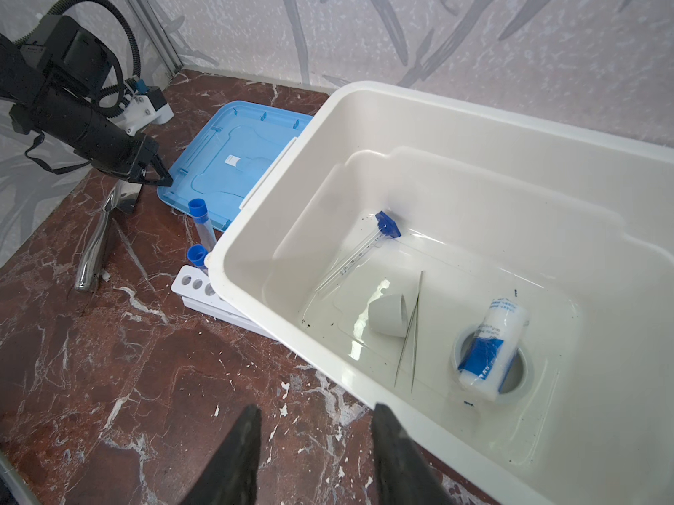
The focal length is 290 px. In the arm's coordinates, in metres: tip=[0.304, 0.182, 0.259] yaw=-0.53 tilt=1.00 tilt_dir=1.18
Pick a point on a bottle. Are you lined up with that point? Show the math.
Bottle: pixel (198, 211)
Where the gripper would land if lowered straight down: (359, 423)
Gap right in the image ≈ -0.125 m
Gap up in the image ≈ 0.162 m
Image right, in the arm's axes = (cos(yaw), sin(yaw)) = (cos(-0.53), sin(-0.53)) = (0.863, -0.506)
Image up, in the arm's axes = (-sin(yaw), cos(yaw)) = (0.506, 0.863)
Move = gap right * image right + gap up * image up = -0.125 * (0.863, -0.506) + 0.162 * (0.506, 0.863) = (-0.026, 0.203) m
Goal = tip + move = (0.304, 0.182) + (-0.026, 0.203) = (0.278, 0.385) m
Distance to move = sqrt((-0.026)^2 + 0.203^2) = 0.205 m
Lined up (within 0.02 m)? 0.205 >= 0.02, so no
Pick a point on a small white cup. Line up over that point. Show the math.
Small white cup: pixel (386, 309)
Where the gripper would land if lowered straight down: (359, 423)
Gap right in the image ≈ 0.041 m
Gap up in the image ≈ 0.103 m
Image right, in the arm's axes = (cos(yaw), sin(yaw)) = (cos(-0.53), sin(-0.53)) = (0.863, -0.506)
Image up, in the arm's axes = (-sin(yaw), cos(yaw)) = (0.506, 0.863)
Move = gap right * image right + gap up * image up = 0.041 * (0.863, -0.506) + 0.103 * (0.506, 0.863) = (0.088, 0.068) m
Goal = tip + move = (0.304, 0.182) + (0.088, 0.068) = (0.392, 0.250) m
Distance to move = sqrt(0.088^2 + 0.068^2) = 0.111 m
Lined up already (within 0.02 m)? 0.111 >= 0.02, so no
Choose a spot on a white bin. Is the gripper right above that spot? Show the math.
White bin: pixel (574, 216)
Where the gripper would land if lowered straight down: (359, 423)
Gap right in the image ≈ 0.206 m
Gap up in the image ≈ 0.146 m
Image right, in the arm's axes = (cos(yaw), sin(yaw)) = (cos(-0.53), sin(-0.53)) = (0.863, -0.506)
Image up, in the arm's axes = (-sin(yaw), cos(yaw)) = (0.506, 0.863)
Move = gap right * image right + gap up * image up = 0.206 * (0.863, -0.506) + 0.146 * (0.506, 0.863) = (0.252, 0.022) m
Goal = tip + move = (0.304, 0.182) + (0.252, 0.022) = (0.556, 0.204) m
Distance to move = sqrt(0.252^2 + 0.022^2) = 0.253 m
Lined up (within 0.02 m)? 0.253 >= 0.02, so no
